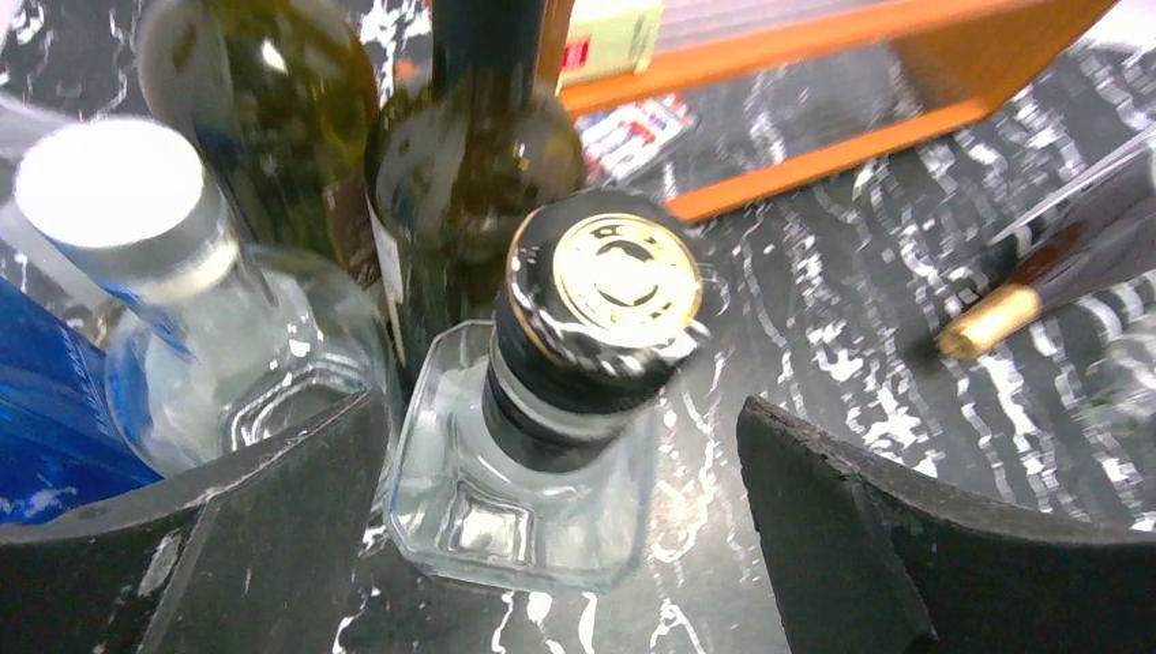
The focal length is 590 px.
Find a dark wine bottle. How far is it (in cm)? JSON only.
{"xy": [475, 146], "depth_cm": 16.7}
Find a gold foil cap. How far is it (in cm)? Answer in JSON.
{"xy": [1009, 307], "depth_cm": 39.7}
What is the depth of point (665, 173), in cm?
45.3
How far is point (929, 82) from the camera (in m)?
0.555
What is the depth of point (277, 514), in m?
0.093
